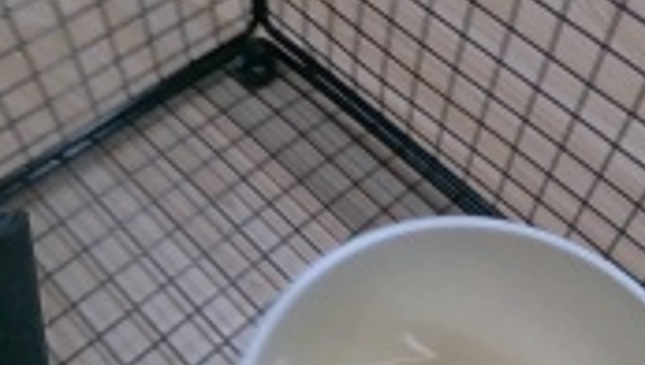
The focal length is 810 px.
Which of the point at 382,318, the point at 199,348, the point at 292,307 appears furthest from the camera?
the point at 199,348

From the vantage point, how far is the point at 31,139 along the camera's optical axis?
0.917 ft

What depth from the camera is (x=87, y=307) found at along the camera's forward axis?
0.800 feet

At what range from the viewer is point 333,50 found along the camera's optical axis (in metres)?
0.303

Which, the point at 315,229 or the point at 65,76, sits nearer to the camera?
the point at 315,229

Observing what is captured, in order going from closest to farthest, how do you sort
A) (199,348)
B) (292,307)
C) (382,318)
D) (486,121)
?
(292,307)
(382,318)
(199,348)
(486,121)

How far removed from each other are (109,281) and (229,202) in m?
0.044

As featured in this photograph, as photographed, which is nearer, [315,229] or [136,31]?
[315,229]

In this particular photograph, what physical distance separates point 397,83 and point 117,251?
0.114 metres

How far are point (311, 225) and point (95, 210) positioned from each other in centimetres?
6.9

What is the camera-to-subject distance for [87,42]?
304 mm

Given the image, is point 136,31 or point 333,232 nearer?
point 333,232

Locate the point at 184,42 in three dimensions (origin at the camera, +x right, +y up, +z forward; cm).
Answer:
(-5.1, 5.2, 30.7)

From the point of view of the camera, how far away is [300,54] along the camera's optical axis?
297 mm

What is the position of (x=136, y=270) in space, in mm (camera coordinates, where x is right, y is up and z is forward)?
(-56, -27, 251)

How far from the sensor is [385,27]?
0.309 metres

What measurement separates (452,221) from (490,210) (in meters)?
0.117

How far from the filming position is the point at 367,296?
0.513ft

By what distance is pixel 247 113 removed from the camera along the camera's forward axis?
0.939ft

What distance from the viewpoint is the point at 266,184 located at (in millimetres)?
269

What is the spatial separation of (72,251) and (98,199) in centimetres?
2.0

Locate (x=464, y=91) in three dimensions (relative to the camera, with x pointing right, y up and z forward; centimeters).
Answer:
(5.2, 3.3, 29.3)

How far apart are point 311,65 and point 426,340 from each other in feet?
0.488
